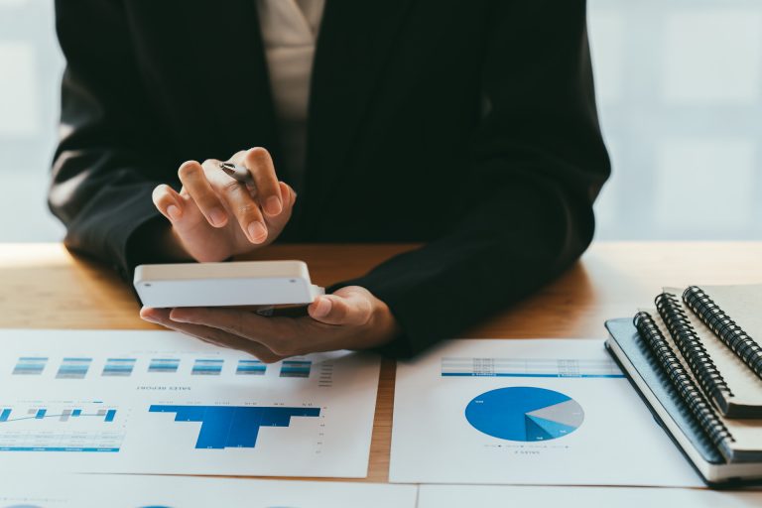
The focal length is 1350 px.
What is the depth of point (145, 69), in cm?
142.0
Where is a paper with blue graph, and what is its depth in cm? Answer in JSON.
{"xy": [526, 420], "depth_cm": 103.2}
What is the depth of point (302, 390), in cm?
108.4
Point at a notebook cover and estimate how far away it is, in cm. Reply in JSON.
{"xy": [661, 388], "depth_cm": 103.9}
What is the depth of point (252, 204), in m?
1.092
